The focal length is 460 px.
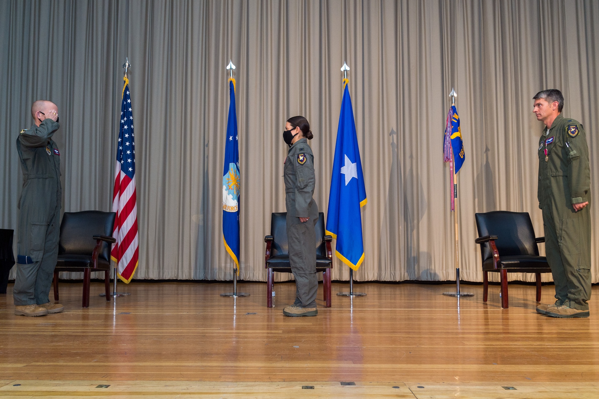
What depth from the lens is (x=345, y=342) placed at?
248cm

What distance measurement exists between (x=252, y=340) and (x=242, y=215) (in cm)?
402

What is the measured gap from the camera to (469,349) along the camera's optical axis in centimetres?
229

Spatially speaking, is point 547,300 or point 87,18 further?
point 87,18

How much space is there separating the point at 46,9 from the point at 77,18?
1.60ft

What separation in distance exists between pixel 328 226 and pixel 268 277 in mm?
1420

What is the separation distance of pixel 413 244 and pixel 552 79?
10.2 feet

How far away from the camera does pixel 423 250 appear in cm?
635

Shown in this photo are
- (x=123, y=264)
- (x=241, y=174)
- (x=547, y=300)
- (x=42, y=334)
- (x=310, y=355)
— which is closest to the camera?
(x=310, y=355)

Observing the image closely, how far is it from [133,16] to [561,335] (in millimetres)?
6728

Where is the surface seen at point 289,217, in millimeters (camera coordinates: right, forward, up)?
(-75, 3572, -137)

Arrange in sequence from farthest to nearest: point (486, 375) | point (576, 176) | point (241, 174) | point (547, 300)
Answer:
point (241, 174) → point (547, 300) → point (576, 176) → point (486, 375)

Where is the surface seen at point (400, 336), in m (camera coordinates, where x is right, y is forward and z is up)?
(0.59, 2.66, -0.80)

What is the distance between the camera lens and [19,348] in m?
2.31

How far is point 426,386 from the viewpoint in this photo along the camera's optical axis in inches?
65.8

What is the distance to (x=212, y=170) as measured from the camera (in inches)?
260

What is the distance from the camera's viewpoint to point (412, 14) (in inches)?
265

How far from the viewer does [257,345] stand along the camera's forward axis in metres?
2.40

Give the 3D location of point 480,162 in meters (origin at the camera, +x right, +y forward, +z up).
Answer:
(2.56, 6.49, 0.53)

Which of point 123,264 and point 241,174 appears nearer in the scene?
point 123,264

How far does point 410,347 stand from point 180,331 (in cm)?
137

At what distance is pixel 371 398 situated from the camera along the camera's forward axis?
1546mm
